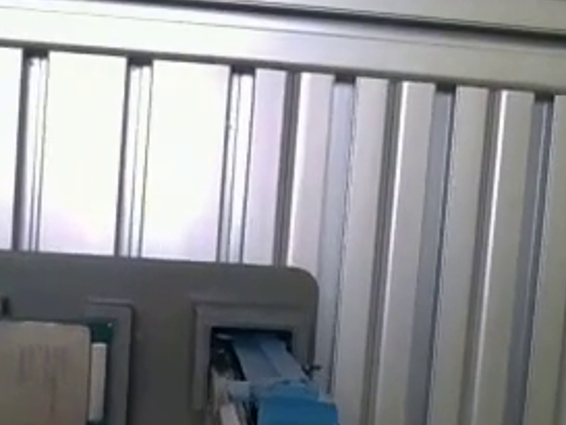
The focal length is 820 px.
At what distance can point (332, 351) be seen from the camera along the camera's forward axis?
32.1 cm

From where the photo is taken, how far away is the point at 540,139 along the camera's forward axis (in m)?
0.338

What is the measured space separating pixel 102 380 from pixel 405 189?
0.450 ft

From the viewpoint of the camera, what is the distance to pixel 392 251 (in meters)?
0.325

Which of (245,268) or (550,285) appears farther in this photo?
(550,285)

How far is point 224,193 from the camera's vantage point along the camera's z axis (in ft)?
1.042

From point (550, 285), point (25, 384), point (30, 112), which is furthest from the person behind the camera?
point (550, 285)

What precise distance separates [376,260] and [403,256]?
0.011m

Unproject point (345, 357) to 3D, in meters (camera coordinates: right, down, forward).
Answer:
(0.024, 0.057, 0.321)

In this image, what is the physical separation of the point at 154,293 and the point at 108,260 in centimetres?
2.1

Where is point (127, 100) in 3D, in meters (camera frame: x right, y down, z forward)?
(-0.060, -0.042, 0.314)

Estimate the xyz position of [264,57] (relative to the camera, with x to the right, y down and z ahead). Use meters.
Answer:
(-0.008, -0.059, 0.319)

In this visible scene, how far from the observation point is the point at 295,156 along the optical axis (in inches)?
12.63

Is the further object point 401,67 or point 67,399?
point 401,67

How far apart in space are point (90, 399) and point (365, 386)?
108mm

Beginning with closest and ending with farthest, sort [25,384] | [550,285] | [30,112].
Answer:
[25,384]
[30,112]
[550,285]

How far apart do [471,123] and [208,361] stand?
0.455 ft

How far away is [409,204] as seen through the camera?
0.326 m

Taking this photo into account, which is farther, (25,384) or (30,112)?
(30,112)

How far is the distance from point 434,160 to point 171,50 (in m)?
0.111

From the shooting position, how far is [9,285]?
0.296 meters

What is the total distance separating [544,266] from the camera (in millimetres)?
333

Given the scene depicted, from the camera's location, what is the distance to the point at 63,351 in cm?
28.8
